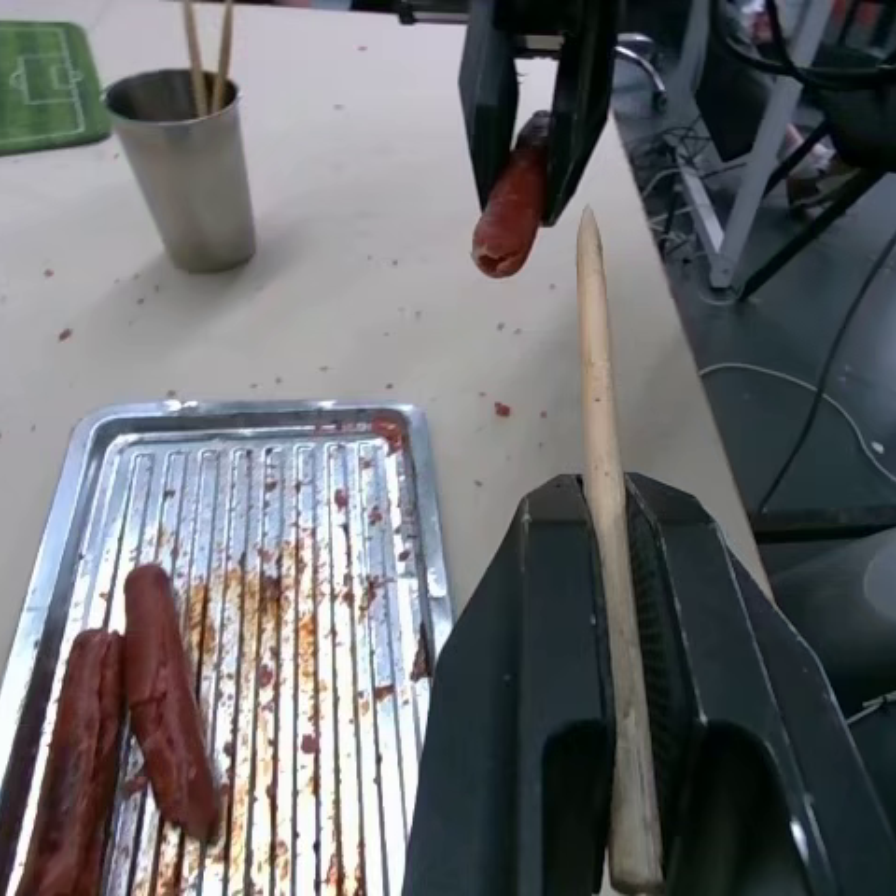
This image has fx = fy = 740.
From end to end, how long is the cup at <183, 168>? 101 millimetres.
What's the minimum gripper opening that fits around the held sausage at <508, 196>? 14 millimetres.
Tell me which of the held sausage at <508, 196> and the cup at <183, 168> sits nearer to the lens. The held sausage.
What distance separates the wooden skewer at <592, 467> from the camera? 95 millimetres.
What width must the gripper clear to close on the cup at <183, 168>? 50 millimetres.
